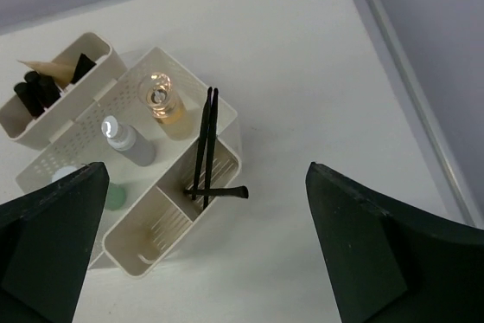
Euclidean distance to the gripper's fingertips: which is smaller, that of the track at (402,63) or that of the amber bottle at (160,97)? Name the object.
amber bottle
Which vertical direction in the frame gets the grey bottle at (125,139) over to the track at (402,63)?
up
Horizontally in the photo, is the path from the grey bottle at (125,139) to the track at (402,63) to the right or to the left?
right
